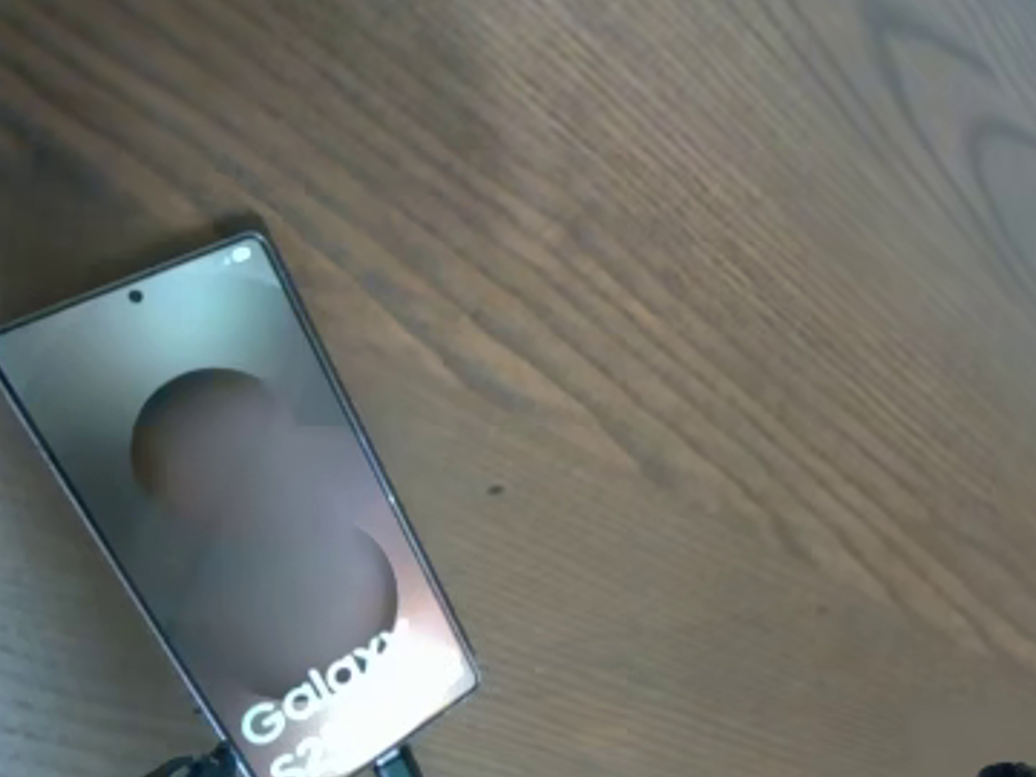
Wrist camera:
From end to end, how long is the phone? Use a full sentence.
Based on the photo, the length of the phone is estimated at 6.2 inches.
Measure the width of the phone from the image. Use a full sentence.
A gripper closing on the phone needs an opening of about 3.0 inches.
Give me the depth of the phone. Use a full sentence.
From the look of it, the phone is 10.0 inches from the camera.
